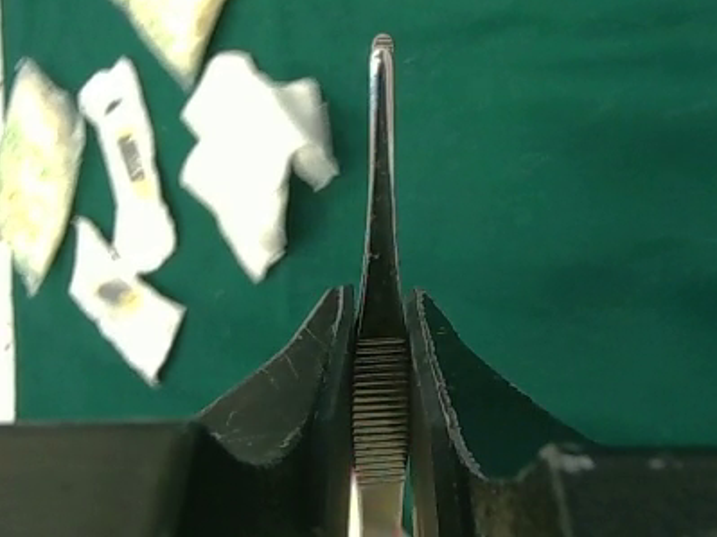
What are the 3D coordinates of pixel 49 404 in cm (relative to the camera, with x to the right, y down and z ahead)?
(-21.2, 9.3, 50.0)

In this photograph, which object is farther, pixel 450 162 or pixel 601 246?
pixel 450 162

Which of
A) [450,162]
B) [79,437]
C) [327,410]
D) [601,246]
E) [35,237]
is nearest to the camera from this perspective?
[79,437]

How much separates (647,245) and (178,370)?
26.1 cm

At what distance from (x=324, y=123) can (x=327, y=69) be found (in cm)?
2.2

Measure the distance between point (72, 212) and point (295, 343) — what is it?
37.1 centimetres

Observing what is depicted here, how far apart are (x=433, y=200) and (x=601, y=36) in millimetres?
81

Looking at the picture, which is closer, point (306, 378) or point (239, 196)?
point (306, 378)

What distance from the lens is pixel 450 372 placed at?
0.323 feet

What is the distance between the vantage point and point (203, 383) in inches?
14.51

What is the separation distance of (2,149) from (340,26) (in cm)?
27.3

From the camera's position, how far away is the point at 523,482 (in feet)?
0.141

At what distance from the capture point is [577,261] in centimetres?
22.1

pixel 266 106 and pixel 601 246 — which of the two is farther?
pixel 266 106

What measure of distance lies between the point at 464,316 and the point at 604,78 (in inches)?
3.76

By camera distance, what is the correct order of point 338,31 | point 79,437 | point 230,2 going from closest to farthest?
point 79,437, point 338,31, point 230,2

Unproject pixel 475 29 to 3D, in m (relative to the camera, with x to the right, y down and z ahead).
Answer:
(0.040, -0.081, 0.234)

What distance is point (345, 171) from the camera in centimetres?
28.3

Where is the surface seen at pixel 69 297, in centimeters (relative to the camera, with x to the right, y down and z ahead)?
(-18.4, 1.8, 45.9)

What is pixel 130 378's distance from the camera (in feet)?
1.374

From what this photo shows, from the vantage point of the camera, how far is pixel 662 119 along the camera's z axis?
0.197 m

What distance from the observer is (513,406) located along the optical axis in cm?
8.6

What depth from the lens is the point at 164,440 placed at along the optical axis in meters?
0.036
